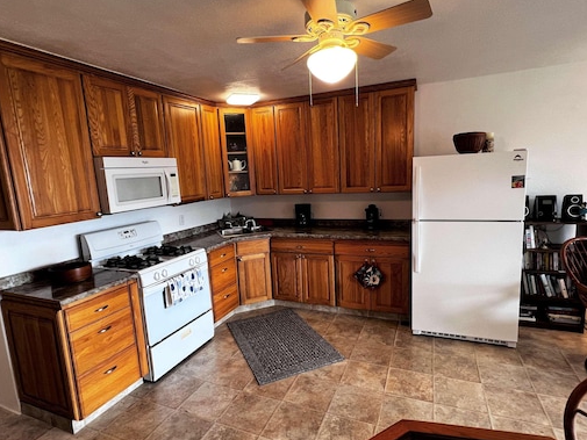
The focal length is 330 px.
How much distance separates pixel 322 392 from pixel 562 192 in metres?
2.92

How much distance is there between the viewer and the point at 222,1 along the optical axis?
5.44 ft

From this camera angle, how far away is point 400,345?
3.02m

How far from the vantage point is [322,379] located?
2.58 m

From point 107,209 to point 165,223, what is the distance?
1030 millimetres

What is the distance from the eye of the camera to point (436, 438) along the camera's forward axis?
43.6 inches

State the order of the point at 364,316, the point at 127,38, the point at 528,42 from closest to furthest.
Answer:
the point at 127,38
the point at 528,42
the point at 364,316

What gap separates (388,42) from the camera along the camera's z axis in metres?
2.29

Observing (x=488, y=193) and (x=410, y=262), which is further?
(x=410, y=262)

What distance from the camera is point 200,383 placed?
8.51ft

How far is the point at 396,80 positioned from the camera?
330cm

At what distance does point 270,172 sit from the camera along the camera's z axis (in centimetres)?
401

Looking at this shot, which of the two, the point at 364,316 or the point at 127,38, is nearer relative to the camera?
the point at 127,38

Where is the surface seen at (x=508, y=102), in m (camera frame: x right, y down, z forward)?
(2.08, -1.14, 3.26)

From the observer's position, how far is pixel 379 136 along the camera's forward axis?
350 centimetres

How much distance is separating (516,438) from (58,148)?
2.86m

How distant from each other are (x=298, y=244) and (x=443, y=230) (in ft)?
4.95

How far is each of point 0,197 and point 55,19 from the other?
112cm

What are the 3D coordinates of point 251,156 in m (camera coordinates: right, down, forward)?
(-0.50, -0.77, 4.05)

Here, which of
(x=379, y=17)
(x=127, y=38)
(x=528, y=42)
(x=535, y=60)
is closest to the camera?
(x=379, y=17)

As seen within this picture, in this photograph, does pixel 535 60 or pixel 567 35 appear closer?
pixel 567 35

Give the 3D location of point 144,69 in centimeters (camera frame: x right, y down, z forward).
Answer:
(-115, -117, 261)

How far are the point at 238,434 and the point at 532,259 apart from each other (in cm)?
301
